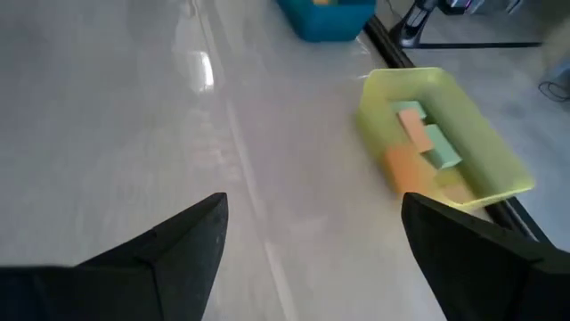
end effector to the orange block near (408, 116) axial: 27.9 cm
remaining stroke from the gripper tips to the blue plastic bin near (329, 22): 40.1 cm
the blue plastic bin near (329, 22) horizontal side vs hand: right
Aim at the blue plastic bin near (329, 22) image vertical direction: up
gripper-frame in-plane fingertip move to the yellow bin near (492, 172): 23.8 cm to the right and 7.9 cm down
